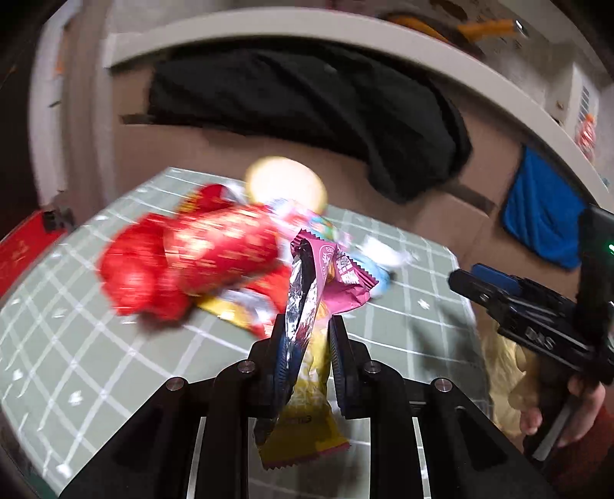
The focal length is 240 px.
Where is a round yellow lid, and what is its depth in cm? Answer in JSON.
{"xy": [285, 184], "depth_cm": 29.7}
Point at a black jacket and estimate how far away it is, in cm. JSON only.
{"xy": [307, 111], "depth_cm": 30.5}
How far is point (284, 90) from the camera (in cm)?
29.3
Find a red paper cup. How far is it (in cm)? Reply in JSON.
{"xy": [214, 265], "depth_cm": 16.4}
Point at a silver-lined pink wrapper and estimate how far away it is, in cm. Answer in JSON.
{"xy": [326, 284], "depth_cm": 11.9}
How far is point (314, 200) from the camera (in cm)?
30.8
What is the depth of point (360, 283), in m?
0.12
